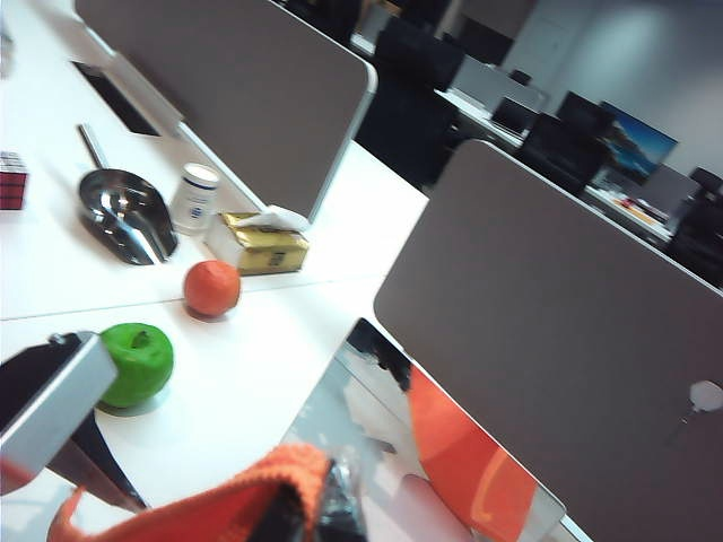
Judging from the image, how far is the cloth near 225,503 from the spot at pixel 591,226? Answer: 57.8 centimeters
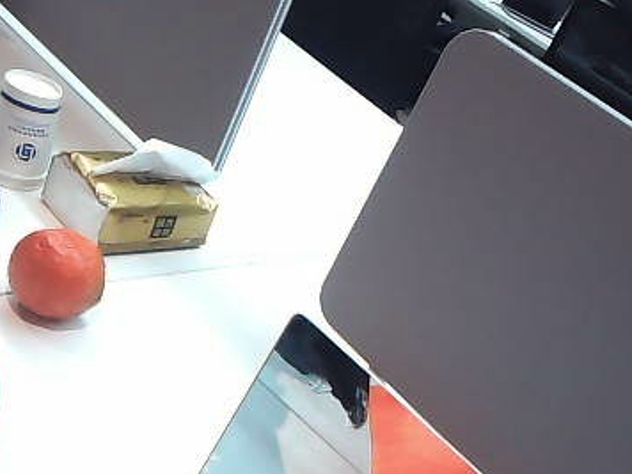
Judging from the image, how far is the white jar near 23,128 from the orange fruit near 55,272? Answer: 22.2 centimeters
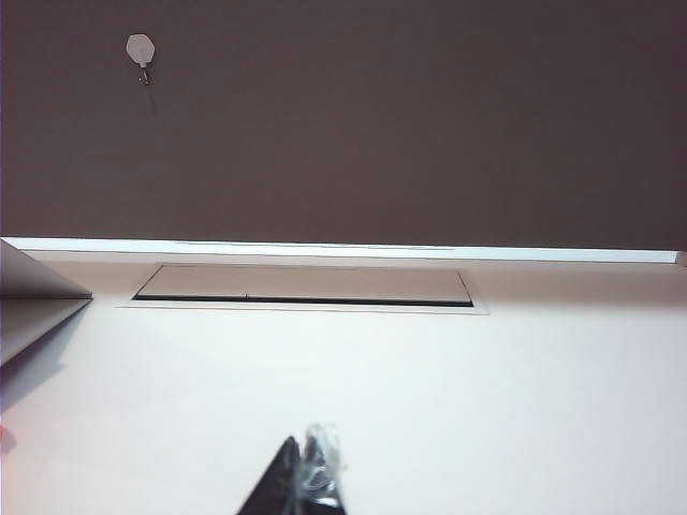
Judging from the image, how far is the flat rectangular cover near 306,285 from the spot at pixel 388,147? Answer: 19.2 centimeters
